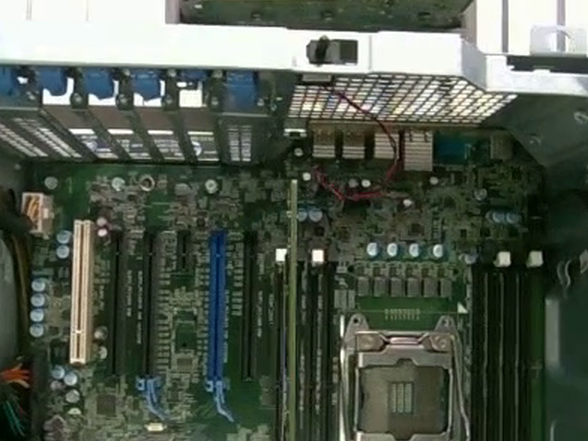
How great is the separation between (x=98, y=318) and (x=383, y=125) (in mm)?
207

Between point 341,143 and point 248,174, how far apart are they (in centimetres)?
6.1

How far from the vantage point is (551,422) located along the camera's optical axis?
36.3 cm

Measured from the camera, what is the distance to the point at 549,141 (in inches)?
12.31

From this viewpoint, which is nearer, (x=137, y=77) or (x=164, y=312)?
(x=137, y=77)

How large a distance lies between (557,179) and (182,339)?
24.7 centimetres

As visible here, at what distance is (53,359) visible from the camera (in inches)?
13.69

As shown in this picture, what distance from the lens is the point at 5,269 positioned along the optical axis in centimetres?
33.6

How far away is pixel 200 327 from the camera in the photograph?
0.360 meters

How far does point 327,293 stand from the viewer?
36.6 cm

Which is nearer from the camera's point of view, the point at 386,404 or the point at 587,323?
the point at 587,323

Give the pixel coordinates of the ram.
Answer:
[294,338]

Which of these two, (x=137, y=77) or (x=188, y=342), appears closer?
(x=137, y=77)

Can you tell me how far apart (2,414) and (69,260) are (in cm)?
9.8

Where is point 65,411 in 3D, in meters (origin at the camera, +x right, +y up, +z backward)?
(-0.141, -0.117, -0.347)

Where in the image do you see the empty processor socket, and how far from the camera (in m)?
[398, 395], 0.362 m

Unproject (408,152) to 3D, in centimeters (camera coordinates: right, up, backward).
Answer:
(6.6, 3.9, -35.3)

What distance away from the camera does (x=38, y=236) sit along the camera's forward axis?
354 mm

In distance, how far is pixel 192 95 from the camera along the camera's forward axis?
26.6cm
